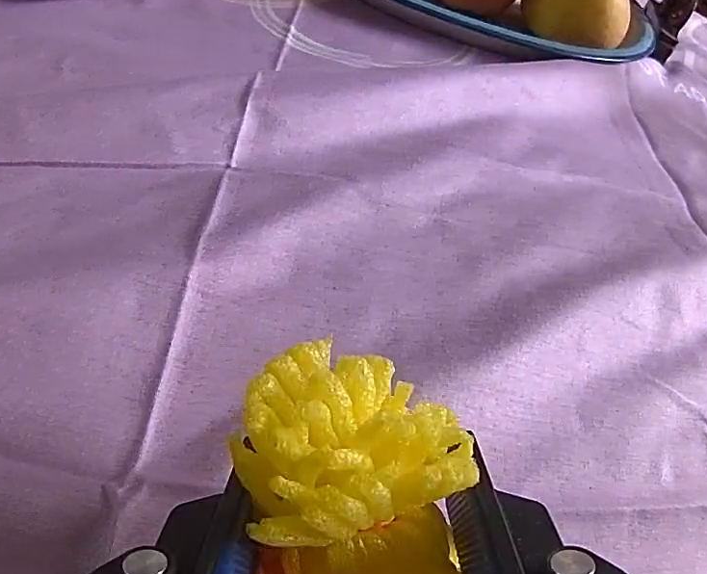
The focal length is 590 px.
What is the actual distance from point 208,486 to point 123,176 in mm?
127

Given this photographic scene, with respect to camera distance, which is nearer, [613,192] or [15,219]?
[15,219]

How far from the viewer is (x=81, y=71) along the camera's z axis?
256mm

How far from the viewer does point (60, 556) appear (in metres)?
0.126

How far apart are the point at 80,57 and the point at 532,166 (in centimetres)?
23.3

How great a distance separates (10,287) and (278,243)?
0.313 ft

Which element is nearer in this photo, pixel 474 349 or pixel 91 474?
pixel 91 474

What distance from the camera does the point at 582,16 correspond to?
35.3cm

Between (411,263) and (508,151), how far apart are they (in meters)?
0.100

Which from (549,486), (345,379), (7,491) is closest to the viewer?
(345,379)

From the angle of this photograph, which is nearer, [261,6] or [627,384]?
[627,384]

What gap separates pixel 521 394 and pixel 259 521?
12.1 cm

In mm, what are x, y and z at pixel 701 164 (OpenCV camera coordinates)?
(223, -80, 329)

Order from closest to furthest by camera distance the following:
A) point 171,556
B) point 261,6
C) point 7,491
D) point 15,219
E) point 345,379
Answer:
1. point 171,556
2. point 345,379
3. point 7,491
4. point 15,219
5. point 261,6

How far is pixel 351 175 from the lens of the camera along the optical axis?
24.0 centimetres

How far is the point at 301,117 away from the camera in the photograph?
25.9cm

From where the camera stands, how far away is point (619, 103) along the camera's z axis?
13.75 inches

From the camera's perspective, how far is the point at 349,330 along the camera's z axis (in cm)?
19.1

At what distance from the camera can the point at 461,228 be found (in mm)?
234

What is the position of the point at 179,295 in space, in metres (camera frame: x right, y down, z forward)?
(-0.056, 0.002, 0.186)

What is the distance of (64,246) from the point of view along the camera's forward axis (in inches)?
7.43

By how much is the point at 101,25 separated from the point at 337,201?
0.186m

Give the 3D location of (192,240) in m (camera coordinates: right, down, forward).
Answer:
(-0.056, -0.016, 0.202)
